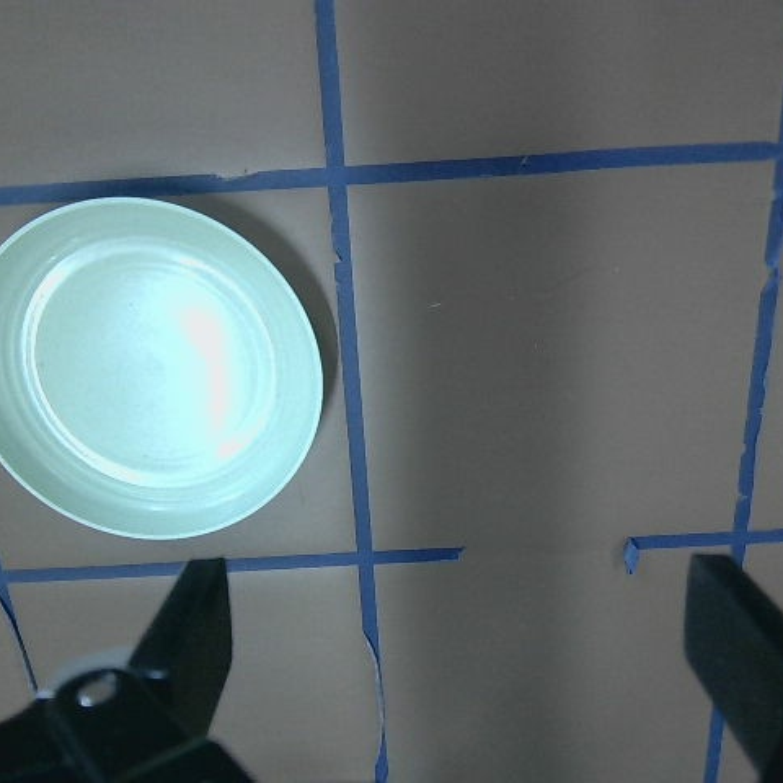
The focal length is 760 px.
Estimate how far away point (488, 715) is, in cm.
53.0
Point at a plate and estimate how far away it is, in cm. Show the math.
Location: (144, 376)
Endpoints: (10, 237), (270, 498)
Apparent span = √((270 - 10)² + (498 - 237)²) = 368 px
Real span ≈ 19.5 cm
Depth = focal length · real span / apparent span = 760 · 19.5 / 368 = 40.3 cm
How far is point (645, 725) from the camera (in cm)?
53.4
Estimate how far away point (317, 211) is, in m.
0.410
